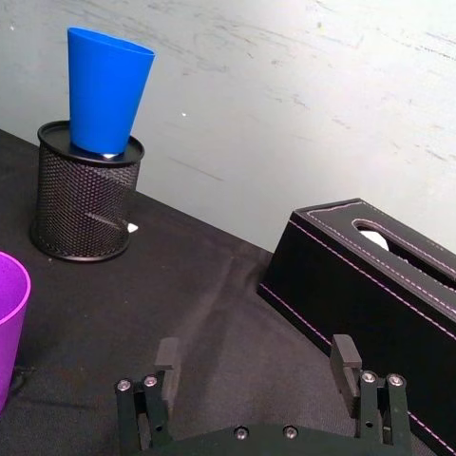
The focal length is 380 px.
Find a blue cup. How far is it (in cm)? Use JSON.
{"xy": [109, 66], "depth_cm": 25.9}
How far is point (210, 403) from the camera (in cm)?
24.7
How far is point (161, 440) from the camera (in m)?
0.12
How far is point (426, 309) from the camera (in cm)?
25.8
